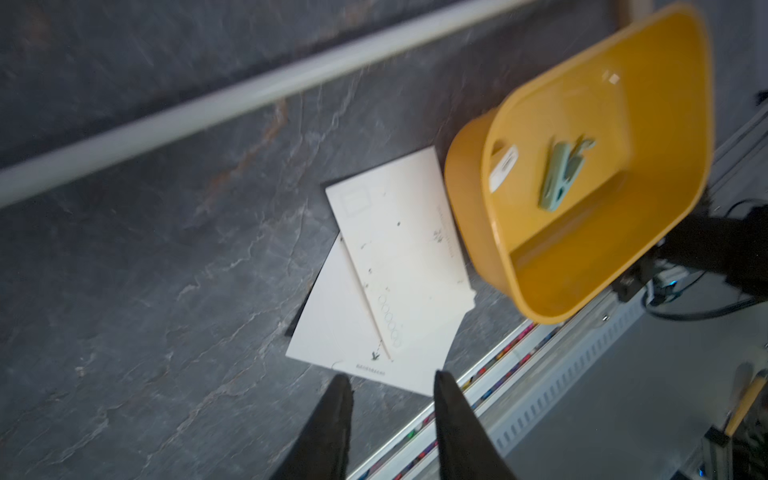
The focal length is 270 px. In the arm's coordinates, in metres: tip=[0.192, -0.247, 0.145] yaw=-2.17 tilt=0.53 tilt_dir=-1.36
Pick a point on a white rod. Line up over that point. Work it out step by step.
White rod: pixel (116, 147)
Spot straight below the gripper: (328, 293)
Gap right in the image ~ -0.114 m
Gap up in the image ~ 0.091 m
Image right, in the arm's axes = (cos(yaw), sin(yaw)) = (cos(-2.17), sin(-2.17)) = (-0.564, -0.826)
Image up, in the arm's axes = (-sin(yaw), cos(yaw)) = (0.826, -0.564)
Move = gap right * image right + gap up * image up = -0.114 * (-0.564, -0.826) + 0.091 * (0.826, -0.564) = (0.139, 0.043) m
Target = tip + move = (0.192, -0.247) + (0.139, 0.043) = (0.331, -0.204) m
Length of the move = sqrt(0.139**2 + 0.043**2) = 0.145 m
Lined up already (within 0.02 m)? 0.145 >= 0.02, so no
